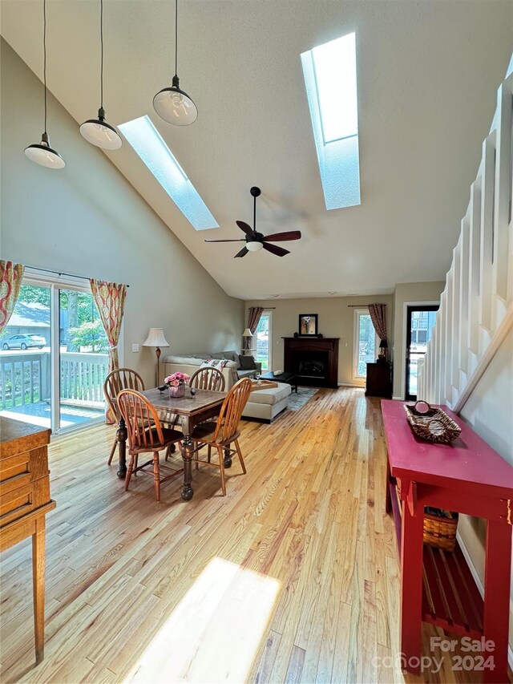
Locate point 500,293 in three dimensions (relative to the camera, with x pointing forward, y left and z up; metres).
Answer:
(1.08, -1.00, 0.20)

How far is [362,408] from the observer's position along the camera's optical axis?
16.8 ft

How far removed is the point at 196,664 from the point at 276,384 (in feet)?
12.4

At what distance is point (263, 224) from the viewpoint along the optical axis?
469cm

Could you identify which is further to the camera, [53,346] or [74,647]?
[53,346]

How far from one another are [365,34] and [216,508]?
165 inches

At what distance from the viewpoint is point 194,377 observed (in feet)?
10.9

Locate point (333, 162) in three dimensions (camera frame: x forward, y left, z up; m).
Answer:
(3.72, -1.08, 2.52)

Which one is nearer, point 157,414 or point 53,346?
point 157,414

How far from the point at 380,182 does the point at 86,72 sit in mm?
3808

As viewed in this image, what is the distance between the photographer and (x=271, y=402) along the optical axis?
4215 mm

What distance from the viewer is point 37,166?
3.13 metres

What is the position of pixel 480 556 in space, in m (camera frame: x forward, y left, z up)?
(1.39, -1.17, -1.12)

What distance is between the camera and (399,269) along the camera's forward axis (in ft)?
17.3

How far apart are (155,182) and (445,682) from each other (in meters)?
5.56

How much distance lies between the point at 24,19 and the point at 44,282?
2.60 metres

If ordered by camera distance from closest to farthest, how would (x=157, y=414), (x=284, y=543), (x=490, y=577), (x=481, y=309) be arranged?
(x=490, y=577)
(x=481, y=309)
(x=284, y=543)
(x=157, y=414)

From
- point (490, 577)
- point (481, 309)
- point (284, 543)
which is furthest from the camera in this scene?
point (284, 543)

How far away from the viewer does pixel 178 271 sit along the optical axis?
5543 millimetres

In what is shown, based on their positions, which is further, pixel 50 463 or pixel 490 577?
pixel 50 463

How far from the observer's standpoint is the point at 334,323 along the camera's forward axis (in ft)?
24.2

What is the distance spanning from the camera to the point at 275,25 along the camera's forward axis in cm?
231

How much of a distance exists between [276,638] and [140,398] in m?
1.57
